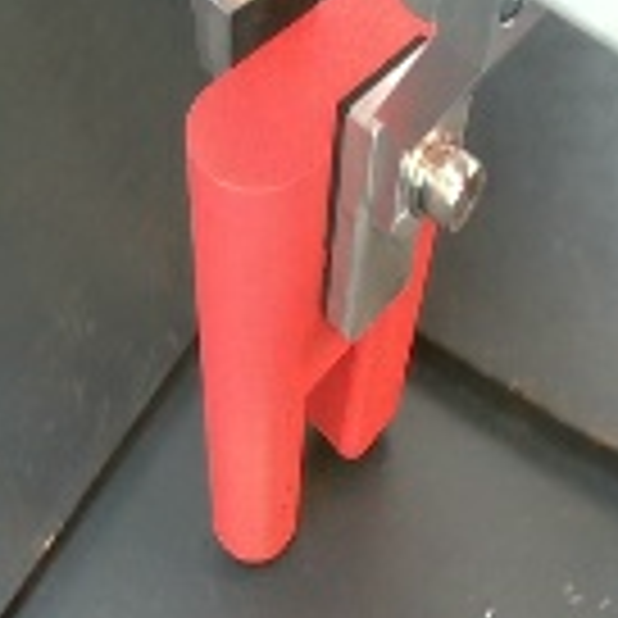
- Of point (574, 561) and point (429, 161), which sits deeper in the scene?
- Point (574, 561) sits farther back.
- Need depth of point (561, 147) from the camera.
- Estimated at 218 mm.
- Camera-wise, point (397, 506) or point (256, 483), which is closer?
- Point (256, 483) sits closer.
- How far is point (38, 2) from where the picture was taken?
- It's 205 mm away.
